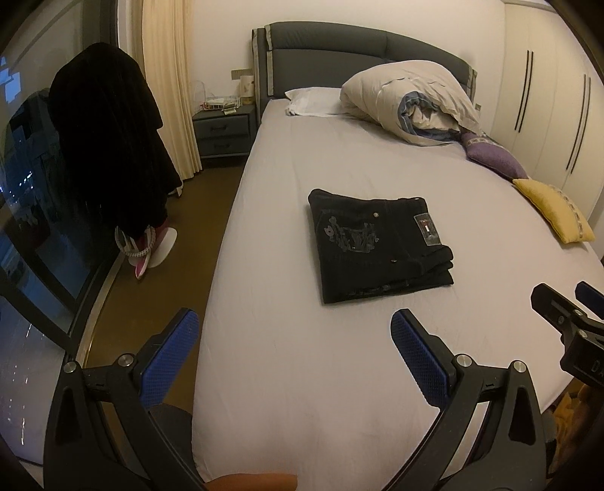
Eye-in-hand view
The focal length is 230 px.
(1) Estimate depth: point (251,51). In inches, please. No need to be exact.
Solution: 50 in
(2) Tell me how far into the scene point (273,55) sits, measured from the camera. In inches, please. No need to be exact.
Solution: 49 in
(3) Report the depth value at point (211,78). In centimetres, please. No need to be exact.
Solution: 138 cm
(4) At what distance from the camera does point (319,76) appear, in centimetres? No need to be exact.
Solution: 134 cm
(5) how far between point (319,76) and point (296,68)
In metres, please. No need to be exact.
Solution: 0.17 m
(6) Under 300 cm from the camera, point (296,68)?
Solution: Yes
